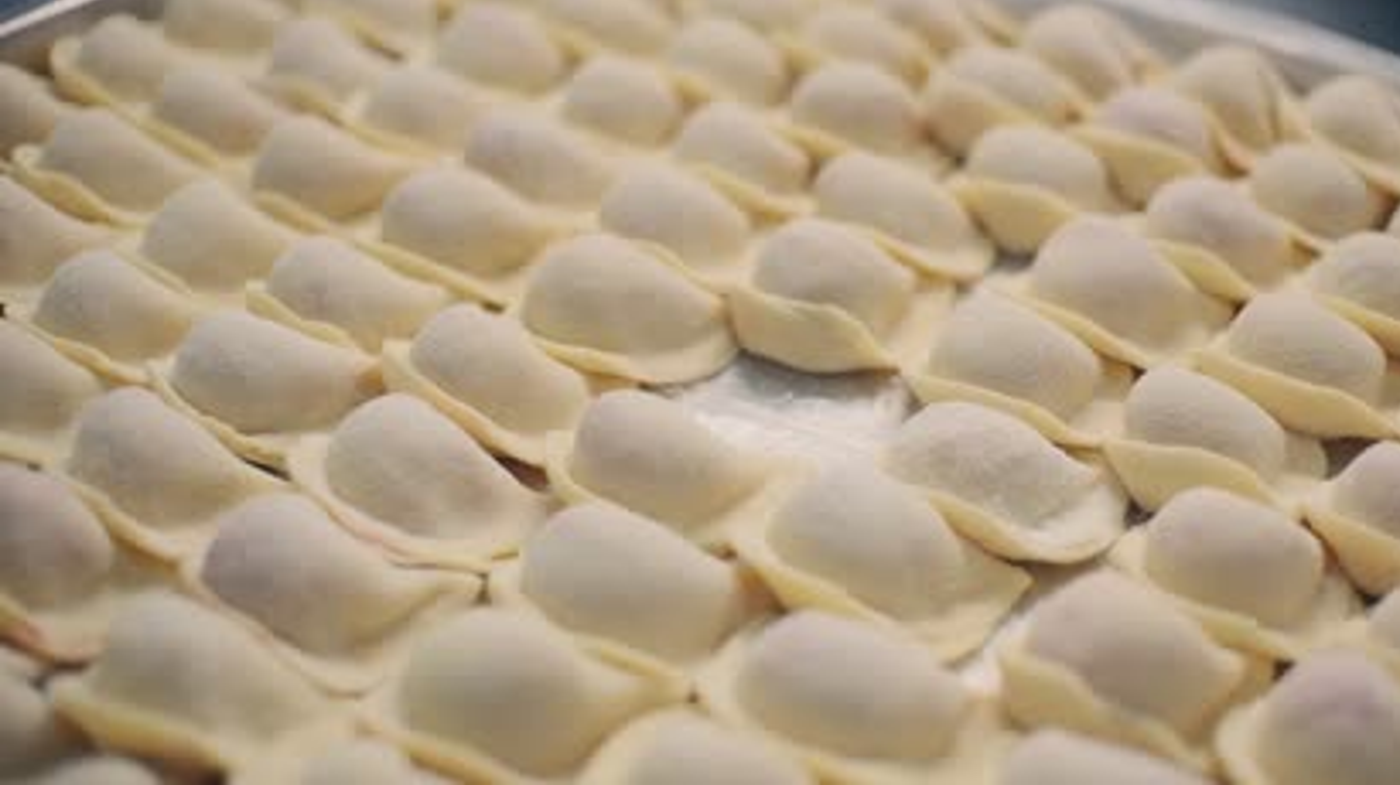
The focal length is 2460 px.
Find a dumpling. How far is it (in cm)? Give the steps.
Position in the image: (879, 558)
Edges: (752, 513), (1009, 609)
Size in the image = √((1009 - 752)² + (609 - 513)²) = 274 px
Actual size ≈ 6.0 cm
Depth = focal length · actual size / size in the image = 2460 · 6.0 / 274 = 53.9 cm
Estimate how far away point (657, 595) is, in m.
0.53
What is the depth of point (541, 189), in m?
0.66
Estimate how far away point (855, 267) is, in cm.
62.2
